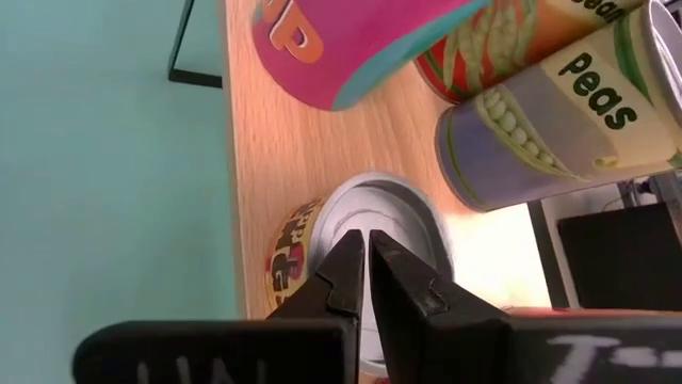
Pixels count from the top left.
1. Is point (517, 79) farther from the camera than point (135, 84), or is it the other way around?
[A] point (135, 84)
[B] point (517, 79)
[A] point (135, 84)
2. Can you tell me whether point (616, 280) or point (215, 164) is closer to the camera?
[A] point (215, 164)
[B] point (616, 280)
[A] point (215, 164)
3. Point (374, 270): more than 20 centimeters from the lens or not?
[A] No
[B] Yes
[A] No
